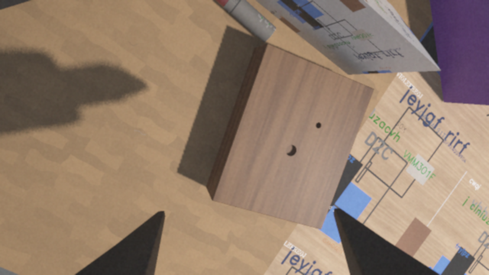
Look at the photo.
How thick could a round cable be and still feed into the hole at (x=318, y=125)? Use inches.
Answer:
0.2 inches.
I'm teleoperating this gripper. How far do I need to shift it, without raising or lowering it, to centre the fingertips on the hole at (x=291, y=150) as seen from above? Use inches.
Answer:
2.1 inches.
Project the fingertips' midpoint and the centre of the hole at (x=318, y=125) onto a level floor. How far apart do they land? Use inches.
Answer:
3.2 inches.
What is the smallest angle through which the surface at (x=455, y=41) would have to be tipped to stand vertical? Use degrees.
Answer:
0°.
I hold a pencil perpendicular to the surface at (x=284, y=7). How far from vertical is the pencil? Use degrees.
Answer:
90°.
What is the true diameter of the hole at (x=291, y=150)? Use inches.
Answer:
0.3 inches.
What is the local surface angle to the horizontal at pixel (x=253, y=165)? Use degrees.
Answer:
0°.
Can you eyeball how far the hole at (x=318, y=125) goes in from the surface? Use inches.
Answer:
0.3 inches.
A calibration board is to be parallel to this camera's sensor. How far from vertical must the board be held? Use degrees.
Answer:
73°.
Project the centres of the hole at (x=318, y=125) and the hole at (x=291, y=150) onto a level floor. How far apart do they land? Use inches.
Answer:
1.1 inches.
